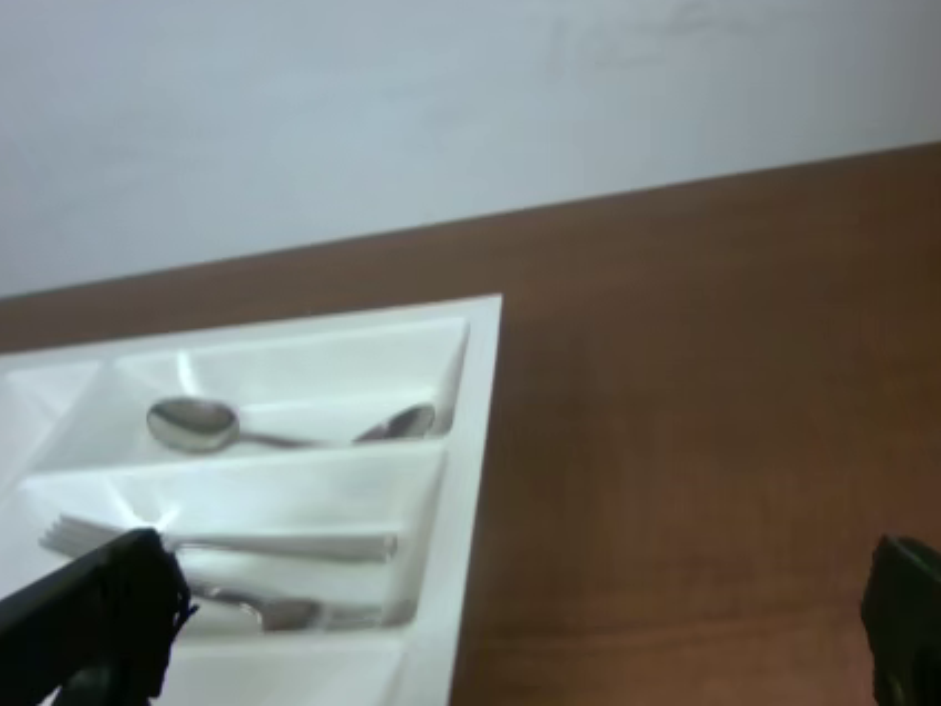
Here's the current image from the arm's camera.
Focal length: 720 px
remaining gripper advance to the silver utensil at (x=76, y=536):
24.5 cm
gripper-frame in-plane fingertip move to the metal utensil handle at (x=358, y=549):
left: 8.9 cm; down: 21.6 cm
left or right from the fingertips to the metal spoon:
left
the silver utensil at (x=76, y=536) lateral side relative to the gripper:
left
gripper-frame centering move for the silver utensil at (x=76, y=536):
left: 25.5 cm; down: 22.1 cm
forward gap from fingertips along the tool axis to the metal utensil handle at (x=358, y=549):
23.1 cm
